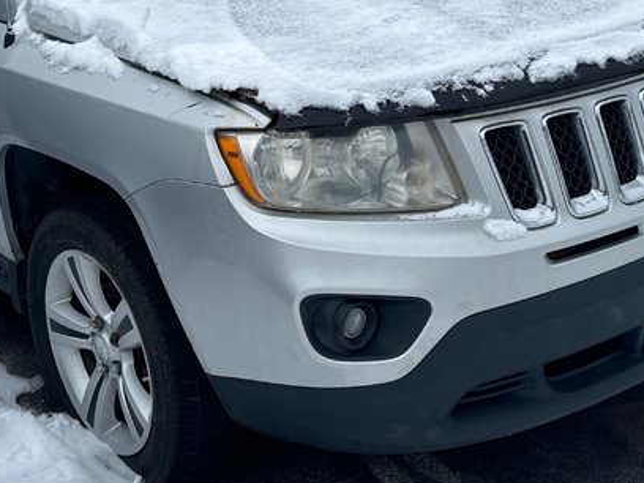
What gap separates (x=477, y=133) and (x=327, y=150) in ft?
1.02

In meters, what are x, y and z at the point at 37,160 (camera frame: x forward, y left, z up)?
(2.99, 0.76, 0.21)

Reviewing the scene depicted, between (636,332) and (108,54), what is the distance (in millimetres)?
1365

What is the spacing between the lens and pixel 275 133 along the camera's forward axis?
2.33 meters

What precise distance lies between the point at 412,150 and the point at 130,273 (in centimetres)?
73

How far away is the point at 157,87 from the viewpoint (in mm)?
2510

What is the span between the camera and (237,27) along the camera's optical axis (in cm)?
262

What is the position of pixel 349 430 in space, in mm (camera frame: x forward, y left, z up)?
(2451, -54, -390)

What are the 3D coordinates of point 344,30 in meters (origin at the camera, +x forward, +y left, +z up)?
(2.59, -0.05, 0.48)

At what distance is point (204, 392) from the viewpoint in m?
2.68

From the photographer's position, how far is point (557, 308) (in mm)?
2453

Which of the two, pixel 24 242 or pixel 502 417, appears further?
pixel 24 242

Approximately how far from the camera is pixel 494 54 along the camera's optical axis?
2436 mm

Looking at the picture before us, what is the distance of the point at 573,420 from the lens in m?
3.26

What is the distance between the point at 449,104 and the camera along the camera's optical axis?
2331 millimetres

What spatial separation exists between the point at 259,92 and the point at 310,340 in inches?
20.3

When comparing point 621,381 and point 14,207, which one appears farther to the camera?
point 14,207

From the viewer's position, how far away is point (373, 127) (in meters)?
2.37

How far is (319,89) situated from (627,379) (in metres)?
0.98

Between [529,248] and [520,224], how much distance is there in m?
0.05

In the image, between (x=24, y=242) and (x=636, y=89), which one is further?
(x=24, y=242)
